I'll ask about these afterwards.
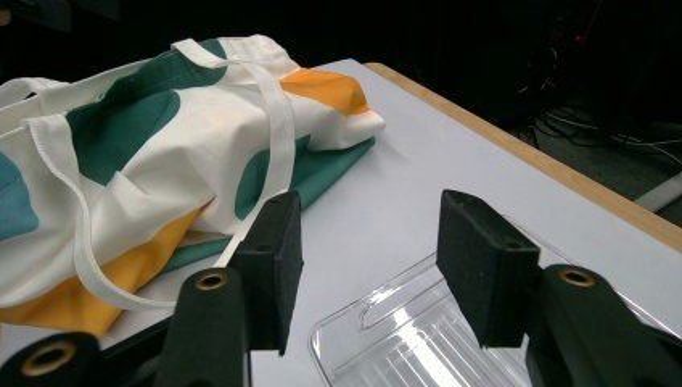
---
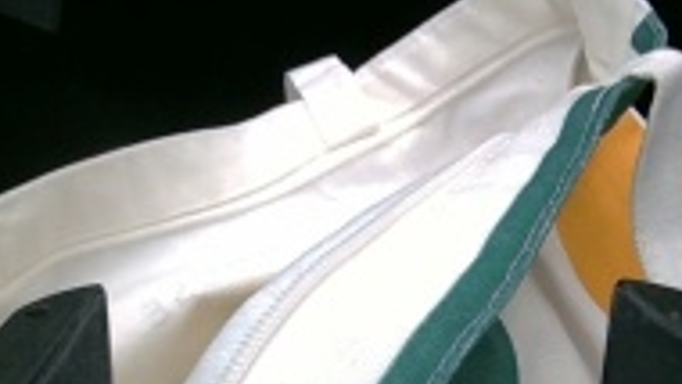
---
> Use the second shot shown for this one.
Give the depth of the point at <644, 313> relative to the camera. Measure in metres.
About 0.095 m
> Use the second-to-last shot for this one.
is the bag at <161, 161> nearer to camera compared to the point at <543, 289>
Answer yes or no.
No
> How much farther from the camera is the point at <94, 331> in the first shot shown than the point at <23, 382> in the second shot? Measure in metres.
0.176 m
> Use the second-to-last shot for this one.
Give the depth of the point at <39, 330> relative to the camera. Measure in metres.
About 0.265 m
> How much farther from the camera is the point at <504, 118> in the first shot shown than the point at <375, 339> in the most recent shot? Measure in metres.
1.486 m
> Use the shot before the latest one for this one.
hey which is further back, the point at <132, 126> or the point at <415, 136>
The point at <415, 136>
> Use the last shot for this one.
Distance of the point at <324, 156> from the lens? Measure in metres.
About 0.260 m
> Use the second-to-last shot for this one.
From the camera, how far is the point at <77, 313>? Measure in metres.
About 0.252 m
